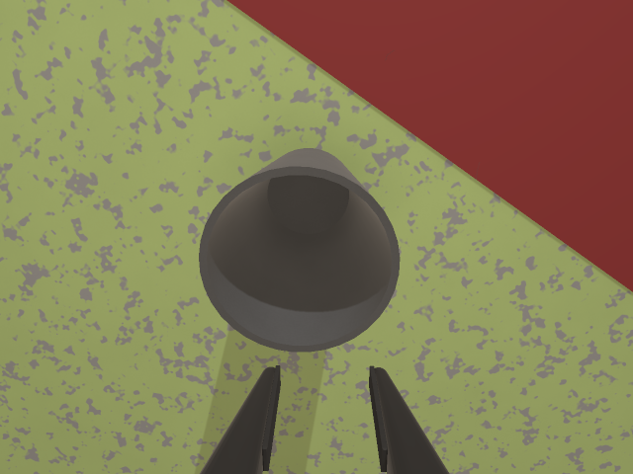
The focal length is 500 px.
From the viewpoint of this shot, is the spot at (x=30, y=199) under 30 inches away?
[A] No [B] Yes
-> [B]
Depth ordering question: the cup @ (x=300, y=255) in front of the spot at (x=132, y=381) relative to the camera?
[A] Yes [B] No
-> [A]
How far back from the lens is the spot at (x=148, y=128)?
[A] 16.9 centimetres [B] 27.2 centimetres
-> [B]
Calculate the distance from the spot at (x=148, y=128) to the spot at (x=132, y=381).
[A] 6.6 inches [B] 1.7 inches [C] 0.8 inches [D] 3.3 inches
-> [A]
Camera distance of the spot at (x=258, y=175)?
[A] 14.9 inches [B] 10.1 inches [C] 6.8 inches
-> [C]
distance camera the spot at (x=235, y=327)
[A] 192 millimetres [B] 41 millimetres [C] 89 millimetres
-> [A]
